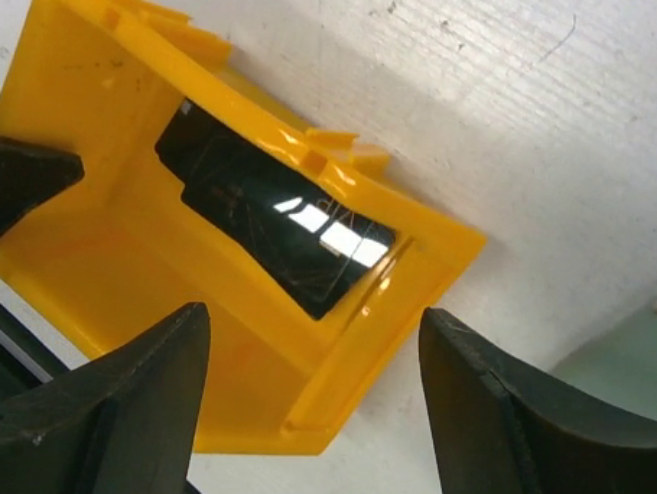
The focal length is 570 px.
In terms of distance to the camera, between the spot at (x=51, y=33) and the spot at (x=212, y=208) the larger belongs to the spot at (x=212, y=208).
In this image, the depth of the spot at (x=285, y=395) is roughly 10 in.
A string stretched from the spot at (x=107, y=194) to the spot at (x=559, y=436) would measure 10 in.
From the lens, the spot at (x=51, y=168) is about 9 in away.
